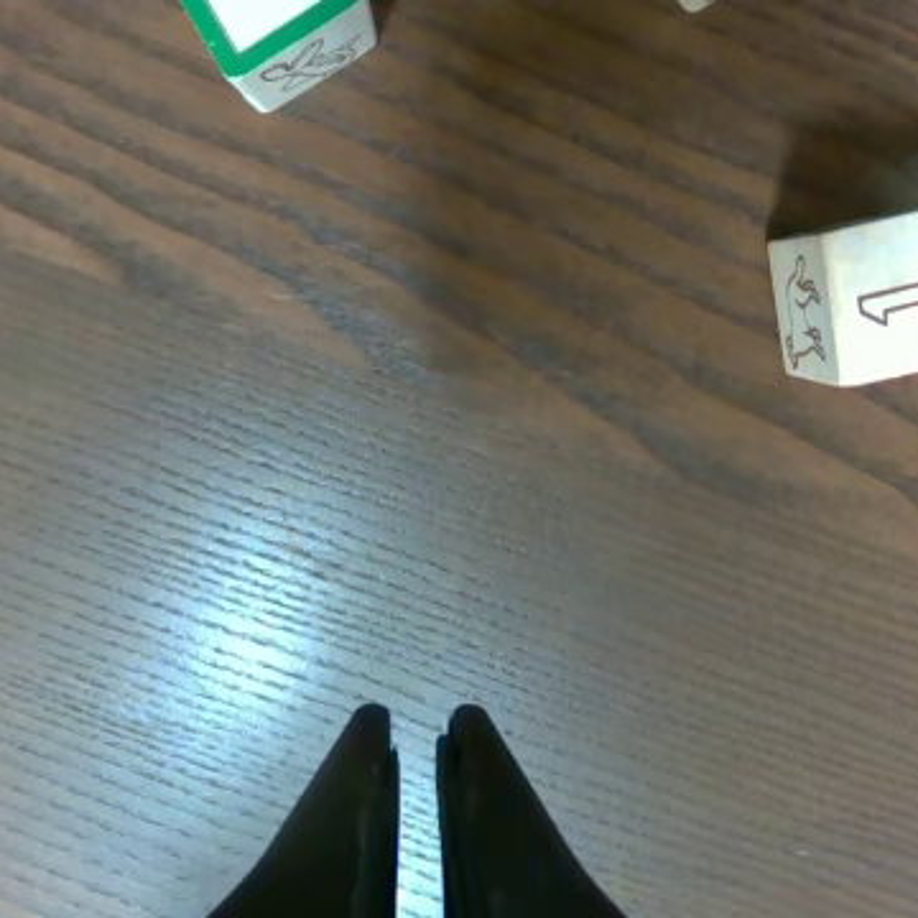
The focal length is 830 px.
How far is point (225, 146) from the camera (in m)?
0.18
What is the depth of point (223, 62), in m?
0.15
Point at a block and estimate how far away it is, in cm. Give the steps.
Location: (878, 281)
Opposite edges: (868, 224), (900, 376)
Size in pixels = √((900 − 868)² + (376 − 224)²) = 155 px
Real size ≈ 3.0 cm
Depth = focal length × real size ÷ size in pixels = 830 × 3.0 ÷ 155 = 16.1 cm
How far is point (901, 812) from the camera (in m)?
0.21
